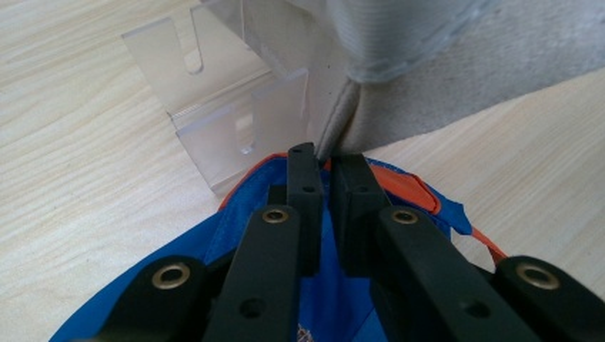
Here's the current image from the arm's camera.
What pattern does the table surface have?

It has a pale wood-grain pattern.

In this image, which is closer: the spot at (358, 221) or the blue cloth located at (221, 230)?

The spot at (358, 221)

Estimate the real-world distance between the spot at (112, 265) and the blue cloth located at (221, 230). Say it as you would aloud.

Three inches

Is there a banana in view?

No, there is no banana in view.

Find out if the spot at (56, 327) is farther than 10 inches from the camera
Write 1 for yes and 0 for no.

0

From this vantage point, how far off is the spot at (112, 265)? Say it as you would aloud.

Seven inches

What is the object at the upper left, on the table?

A clear plastic holder with slots

